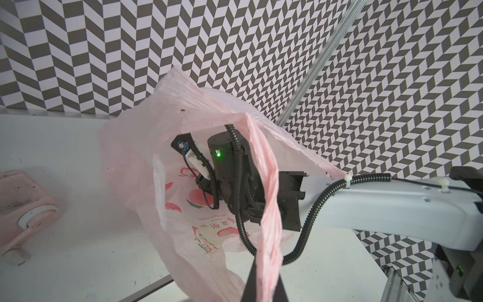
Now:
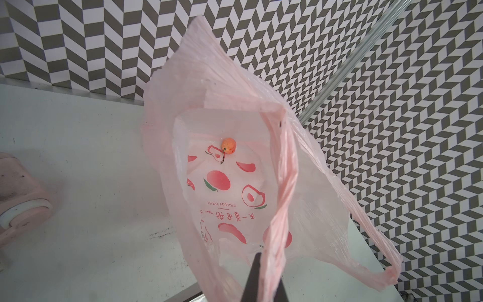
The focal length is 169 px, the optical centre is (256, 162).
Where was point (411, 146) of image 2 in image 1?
[378, 132]
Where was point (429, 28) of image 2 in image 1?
[382, 26]
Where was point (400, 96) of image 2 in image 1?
[365, 88]
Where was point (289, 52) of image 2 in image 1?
[259, 59]
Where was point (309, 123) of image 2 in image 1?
[290, 120]
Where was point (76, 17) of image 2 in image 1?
[64, 51]
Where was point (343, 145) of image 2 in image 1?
[322, 138]
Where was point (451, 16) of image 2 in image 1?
[399, 15]
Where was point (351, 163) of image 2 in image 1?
[330, 154]
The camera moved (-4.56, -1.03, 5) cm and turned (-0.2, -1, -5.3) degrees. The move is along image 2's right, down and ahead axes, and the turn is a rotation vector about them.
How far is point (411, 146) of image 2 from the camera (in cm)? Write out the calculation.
Match in image 1: (378, 132)
Lens distortion: small
Corrected for the turn = (378, 132) rotated by (0.2, 1, 5.3) degrees = (385, 143)
Parallax in x = 385 − 411 = -26 px
Pixels from centre = 385 − 256 = 129 px
Depth = (focal length × move right − pixels from centre × move ahead) / parallax = (169 × (-4.56) − 129 × 5) / (-26) = (-770.64 − 645) / (-26) = -1415.64 / (-26) = 54.4 cm
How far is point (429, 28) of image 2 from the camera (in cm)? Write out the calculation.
Match in image 1: (382, 26)
Lens distortion: small, but non-square pixels can throw off triangulation
Depth ≈ 49.2 cm
